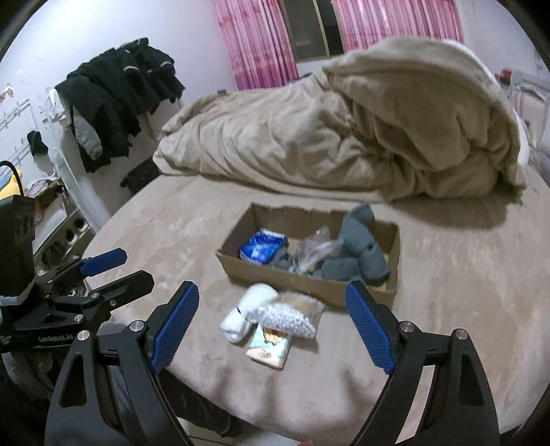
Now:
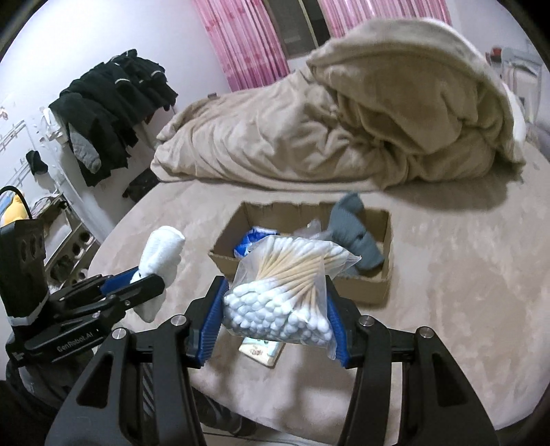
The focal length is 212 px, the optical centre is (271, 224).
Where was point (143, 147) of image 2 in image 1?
[145, 137]
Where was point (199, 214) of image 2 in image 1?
[202, 211]
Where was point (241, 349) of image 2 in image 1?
[248, 353]
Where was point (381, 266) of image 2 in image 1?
[386, 277]
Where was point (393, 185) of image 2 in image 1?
[399, 198]
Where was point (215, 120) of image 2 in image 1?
[224, 118]
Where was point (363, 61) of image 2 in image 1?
[384, 75]
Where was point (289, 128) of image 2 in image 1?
[303, 132]
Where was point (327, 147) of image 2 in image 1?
[339, 155]
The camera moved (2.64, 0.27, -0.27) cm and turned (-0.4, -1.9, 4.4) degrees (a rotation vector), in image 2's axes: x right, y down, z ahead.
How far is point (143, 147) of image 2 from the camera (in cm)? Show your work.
In image 1: (145, 137)
Lens distortion: too large to triangulate
Depth ≈ 158.8 cm
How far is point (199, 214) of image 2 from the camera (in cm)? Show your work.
In image 1: (202, 211)
Lens distortion: small
Corrected for the turn = (202, 211) rotated by (0.4, 1.9, -4.4) degrees = (209, 215)
Parallax in x = 209 − 199 = 10 px
Pixels from centre = 209 − 271 = -62 px
Depth = (focal length × move right − pixels from centre × move ahead) ÷ parallax = (212 × 2.64 − (-62) × (-0.27)) ÷ 10 = (559.68 − 16.74) ÷ 10 = 542.94 ÷ 10 = 54.3 cm
